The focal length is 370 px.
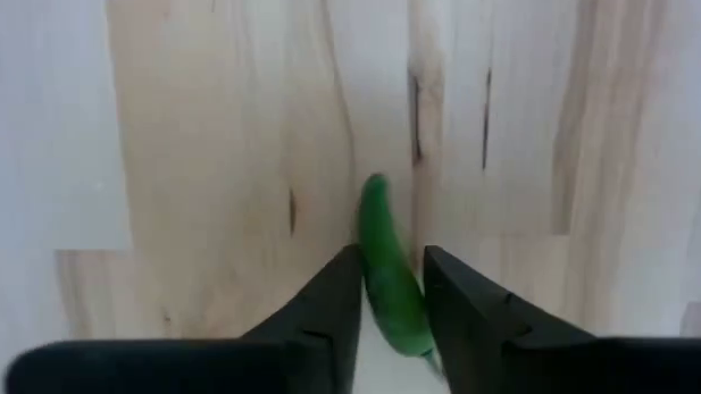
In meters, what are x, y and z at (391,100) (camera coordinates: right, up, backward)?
(0.011, 0.027, -0.102)

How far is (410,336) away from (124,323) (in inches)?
3.25

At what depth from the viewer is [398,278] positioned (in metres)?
0.10

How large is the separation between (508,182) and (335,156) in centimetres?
5.3

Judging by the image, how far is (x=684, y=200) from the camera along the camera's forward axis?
0.390ft

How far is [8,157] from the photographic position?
0.310 feet

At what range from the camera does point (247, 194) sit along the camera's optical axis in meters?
0.10

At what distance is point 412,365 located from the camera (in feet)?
0.38

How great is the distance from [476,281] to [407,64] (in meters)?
0.06

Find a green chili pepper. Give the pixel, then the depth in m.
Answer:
[381, 237], 0.097 m

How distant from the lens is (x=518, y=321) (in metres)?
0.06

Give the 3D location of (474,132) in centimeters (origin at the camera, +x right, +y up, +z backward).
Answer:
(3.6, 1.9, -10.6)

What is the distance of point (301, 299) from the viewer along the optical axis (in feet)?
0.23

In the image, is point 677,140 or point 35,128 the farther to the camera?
point 677,140

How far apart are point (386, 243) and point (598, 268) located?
0.08m

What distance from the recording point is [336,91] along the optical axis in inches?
3.93
